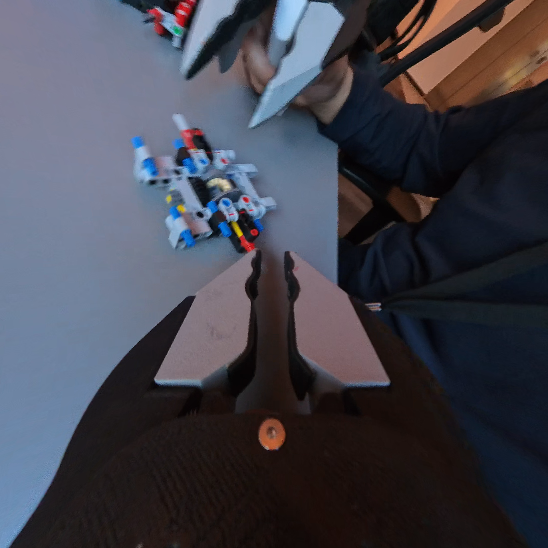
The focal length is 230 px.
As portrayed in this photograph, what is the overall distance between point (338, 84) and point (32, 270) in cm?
30.7

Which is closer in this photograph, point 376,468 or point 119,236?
point 376,468

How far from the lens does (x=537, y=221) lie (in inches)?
7.24

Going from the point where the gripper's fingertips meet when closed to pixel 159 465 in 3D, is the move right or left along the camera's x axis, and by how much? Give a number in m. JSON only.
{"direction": "left", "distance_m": 0.022}

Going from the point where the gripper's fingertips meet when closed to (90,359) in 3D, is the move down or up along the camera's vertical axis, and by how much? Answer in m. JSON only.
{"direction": "down", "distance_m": 0.054}

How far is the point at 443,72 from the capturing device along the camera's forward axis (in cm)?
405.8

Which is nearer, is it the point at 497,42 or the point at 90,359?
the point at 90,359

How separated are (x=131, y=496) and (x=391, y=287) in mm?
258

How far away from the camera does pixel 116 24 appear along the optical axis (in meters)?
0.180

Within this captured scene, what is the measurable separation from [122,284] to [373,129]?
0.356m

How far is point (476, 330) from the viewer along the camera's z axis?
18.7cm

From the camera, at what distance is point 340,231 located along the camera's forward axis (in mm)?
1489

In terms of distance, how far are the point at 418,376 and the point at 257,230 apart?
131 mm

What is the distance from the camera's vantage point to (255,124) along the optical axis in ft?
0.508

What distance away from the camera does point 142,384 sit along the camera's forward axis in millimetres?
63

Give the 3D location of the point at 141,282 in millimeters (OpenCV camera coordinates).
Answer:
(-74, 5, 129)

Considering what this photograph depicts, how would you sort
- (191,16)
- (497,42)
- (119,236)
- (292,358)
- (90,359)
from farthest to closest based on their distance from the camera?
(497,42)
(191,16)
(119,236)
(90,359)
(292,358)

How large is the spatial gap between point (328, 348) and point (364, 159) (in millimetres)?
385

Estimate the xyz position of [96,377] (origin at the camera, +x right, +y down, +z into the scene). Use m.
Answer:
(-0.081, 0.047, 0.105)

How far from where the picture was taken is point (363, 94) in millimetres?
282

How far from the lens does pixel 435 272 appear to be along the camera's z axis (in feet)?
0.744

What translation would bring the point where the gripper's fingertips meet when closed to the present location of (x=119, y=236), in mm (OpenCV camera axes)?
(-87, -6, -22)

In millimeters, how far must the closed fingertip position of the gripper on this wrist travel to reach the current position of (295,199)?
102

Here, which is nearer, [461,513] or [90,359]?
[461,513]

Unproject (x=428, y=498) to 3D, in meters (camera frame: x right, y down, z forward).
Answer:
(0.028, 0.040, 0.041)

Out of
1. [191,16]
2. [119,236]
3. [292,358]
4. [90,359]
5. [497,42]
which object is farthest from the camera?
[497,42]

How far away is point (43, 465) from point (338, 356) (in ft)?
0.390
